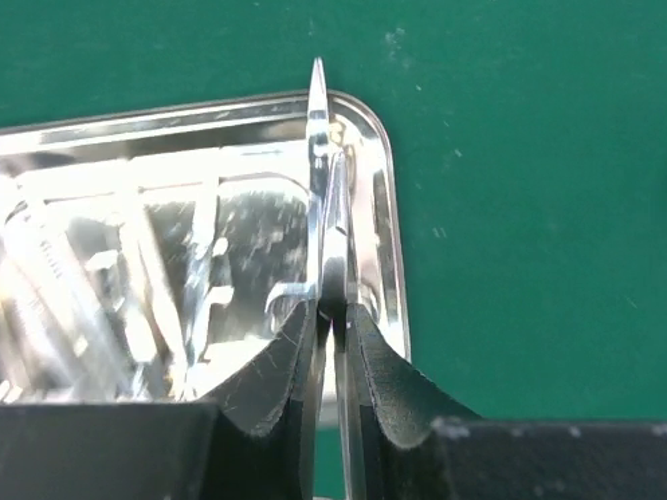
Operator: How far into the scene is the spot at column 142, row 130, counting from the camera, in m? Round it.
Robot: Approximately 0.27 meters
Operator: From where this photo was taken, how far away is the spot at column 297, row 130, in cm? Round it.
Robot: Approximately 26 centimeters
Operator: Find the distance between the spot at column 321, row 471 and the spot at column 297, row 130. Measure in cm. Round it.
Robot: Approximately 18 centimeters
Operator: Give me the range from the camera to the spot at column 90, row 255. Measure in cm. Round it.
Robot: Approximately 28 centimeters
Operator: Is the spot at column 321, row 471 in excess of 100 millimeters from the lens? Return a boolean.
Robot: True
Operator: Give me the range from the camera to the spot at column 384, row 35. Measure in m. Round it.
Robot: Approximately 0.26 meters
